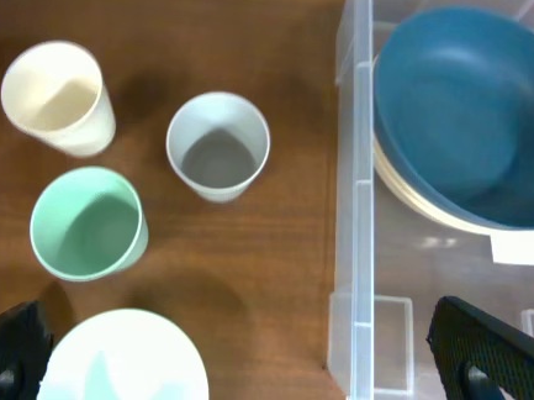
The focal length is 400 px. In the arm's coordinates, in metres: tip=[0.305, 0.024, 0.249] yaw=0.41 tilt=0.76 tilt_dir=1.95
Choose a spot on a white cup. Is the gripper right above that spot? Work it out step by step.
White cup: pixel (54, 96)
Going straight down, the gripper lands at: (233, 310)
Error right in the picture: about -0.160 m
Error up in the picture: about 0.178 m
Picture right, in the arm's axes = (cos(yaw), sin(yaw)) = (cos(0.41), sin(0.41)) = (0.917, 0.399)
Picture up, in the arm's axes = (-sin(yaw), cos(yaw)) = (-0.399, 0.917)
Move = error right * picture right + error up * picture up = -0.160 * (0.917, 0.399) + 0.178 * (-0.399, 0.917) = (-0.218, 0.099) m
Target = tip + move = (0.305, 0.024) + (-0.218, 0.099) = (0.087, 0.123) m
Distance to move = sqrt((-0.218)^2 + 0.099^2) = 0.239 m
Lined up (within 0.02 m)? 0.239 >= 0.02, so no
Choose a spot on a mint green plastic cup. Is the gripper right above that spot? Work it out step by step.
Mint green plastic cup: pixel (88, 227)
Going straight down, the gripper lands at: (233, 310)
Error right in the picture: about -0.128 m
Error up in the picture: about 0.067 m
Picture right, in the arm's axes = (cos(yaw), sin(yaw)) = (cos(0.41), sin(0.41)) = (0.917, 0.399)
Picture up, in the arm's axes = (-sin(yaw), cos(yaw)) = (-0.399, 0.917)
Move = error right * picture right + error up * picture up = -0.128 * (0.917, 0.399) + 0.067 * (-0.399, 0.917) = (-0.144, 0.010) m
Target = tip + move = (0.305, 0.024) + (-0.144, 0.010) = (0.161, 0.034) m
Distance to move = sqrt((-0.144)^2 + 0.010^2) = 0.144 m
Lined up (within 0.02 m)? 0.144 >= 0.02, so no
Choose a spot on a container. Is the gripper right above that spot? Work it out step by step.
Container: pixel (408, 259)
Going straight down, the gripper lands at: (233, 310)
Error right in the picture: about 0.158 m
Error up in the picture: about 0.044 m
Picture right, in the arm's axes = (cos(yaw), sin(yaw)) = (cos(0.41), sin(0.41)) = (0.917, 0.399)
Picture up, in the arm's axes = (-sin(yaw), cos(yaw)) = (-0.399, 0.917)
Move = error right * picture right + error up * picture up = 0.158 * (0.917, 0.399) + 0.044 * (-0.399, 0.917) = (0.127, 0.103) m
Target = tip + move = (0.305, 0.024) + (0.127, 0.103) = (0.432, 0.127) m
Distance to move = sqrt(0.127^2 + 0.103^2) = 0.164 m
Lined up (within 0.02 m)? 0.164 >= 0.02, so no
